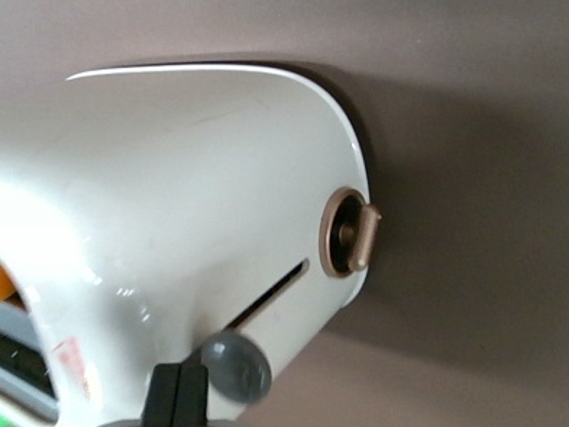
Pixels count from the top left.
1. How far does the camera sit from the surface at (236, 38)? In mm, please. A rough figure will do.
Approximately 291 mm
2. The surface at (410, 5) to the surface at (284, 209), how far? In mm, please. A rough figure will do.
Approximately 104 mm
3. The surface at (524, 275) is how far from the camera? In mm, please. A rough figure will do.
Approximately 264 mm
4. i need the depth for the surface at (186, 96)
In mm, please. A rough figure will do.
Approximately 236 mm
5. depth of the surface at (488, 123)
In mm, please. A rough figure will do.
Approximately 244 mm
